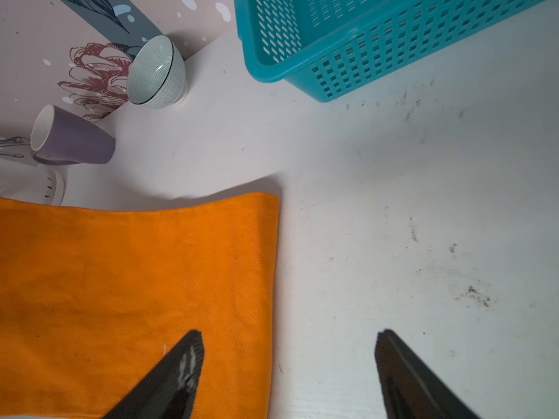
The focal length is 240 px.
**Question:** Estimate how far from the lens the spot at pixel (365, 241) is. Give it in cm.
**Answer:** 23.8 cm

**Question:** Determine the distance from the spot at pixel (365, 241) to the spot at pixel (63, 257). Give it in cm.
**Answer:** 43.4 cm

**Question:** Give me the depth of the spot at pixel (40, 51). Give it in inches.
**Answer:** 16.8 in

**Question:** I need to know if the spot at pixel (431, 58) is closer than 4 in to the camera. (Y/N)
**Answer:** N

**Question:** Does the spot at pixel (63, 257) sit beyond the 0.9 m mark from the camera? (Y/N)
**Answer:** N

